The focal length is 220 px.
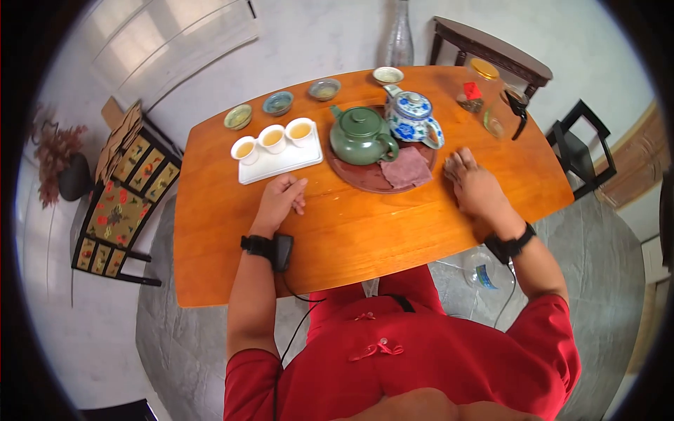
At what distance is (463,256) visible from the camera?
42.39 inches

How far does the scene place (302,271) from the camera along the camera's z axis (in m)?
0.39

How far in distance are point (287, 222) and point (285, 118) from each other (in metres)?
0.30

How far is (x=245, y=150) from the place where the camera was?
42.7 cm

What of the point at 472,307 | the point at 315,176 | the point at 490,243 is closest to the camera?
the point at 490,243

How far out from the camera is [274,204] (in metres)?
0.38

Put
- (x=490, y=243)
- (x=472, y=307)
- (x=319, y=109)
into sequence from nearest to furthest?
(x=490, y=243), (x=319, y=109), (x=472, y=307)

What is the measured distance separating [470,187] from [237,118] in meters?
0.61

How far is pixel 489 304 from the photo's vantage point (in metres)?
1.01

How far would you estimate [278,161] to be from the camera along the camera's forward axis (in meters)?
0.47

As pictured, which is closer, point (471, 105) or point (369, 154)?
point (369, 154)

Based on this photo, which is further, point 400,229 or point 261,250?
point 400,229

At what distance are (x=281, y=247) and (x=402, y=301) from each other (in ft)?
0.94

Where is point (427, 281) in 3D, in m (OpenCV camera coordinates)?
(0.226, 0.180, 0.563)

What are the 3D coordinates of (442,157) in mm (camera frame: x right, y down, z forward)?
(223, -140, 456)

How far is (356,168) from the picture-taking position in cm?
43.7

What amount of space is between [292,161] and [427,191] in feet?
0.99

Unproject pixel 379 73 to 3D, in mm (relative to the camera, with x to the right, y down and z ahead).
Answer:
(93, -422, 525)

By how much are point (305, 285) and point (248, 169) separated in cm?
29.2

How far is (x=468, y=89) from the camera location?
443mm

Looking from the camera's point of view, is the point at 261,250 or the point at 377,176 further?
the point at 377,176

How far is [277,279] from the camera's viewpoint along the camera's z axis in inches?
15.11

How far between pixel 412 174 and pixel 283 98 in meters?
0.42
